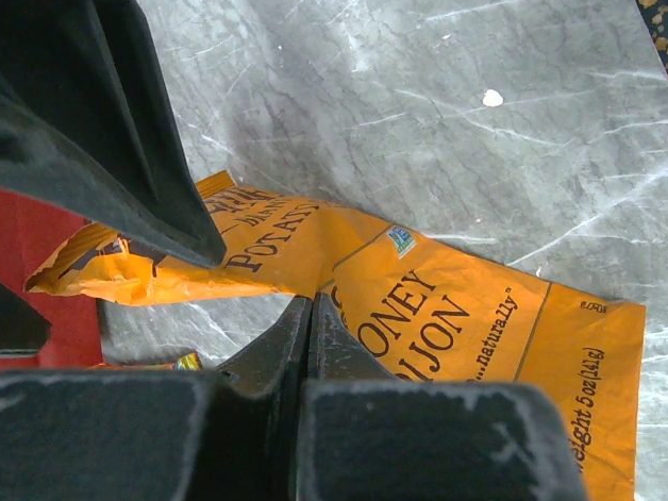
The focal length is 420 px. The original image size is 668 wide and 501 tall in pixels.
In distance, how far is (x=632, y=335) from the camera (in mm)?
215

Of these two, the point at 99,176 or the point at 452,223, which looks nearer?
the point at 99,176

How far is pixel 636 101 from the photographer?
205 mm

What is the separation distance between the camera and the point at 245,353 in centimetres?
9.1

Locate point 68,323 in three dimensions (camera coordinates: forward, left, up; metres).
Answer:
(0.379, 0.244, -0.068)

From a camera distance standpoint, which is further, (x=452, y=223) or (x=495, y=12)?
(x=452, y=223)

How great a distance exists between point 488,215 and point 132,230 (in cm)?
20.4

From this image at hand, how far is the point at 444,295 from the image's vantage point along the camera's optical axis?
0.715 ft

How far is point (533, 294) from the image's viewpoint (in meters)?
0.235

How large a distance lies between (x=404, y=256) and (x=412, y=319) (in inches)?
1.87

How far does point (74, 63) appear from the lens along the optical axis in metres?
0.094

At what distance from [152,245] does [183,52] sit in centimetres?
25.4

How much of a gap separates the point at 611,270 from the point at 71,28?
0.258m

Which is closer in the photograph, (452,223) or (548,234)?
(548,234)

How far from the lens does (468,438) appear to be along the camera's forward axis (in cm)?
3.1

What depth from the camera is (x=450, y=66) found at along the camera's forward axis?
236mm

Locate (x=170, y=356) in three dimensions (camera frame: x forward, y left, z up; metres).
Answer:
(0.400, 0.158, -0.103)
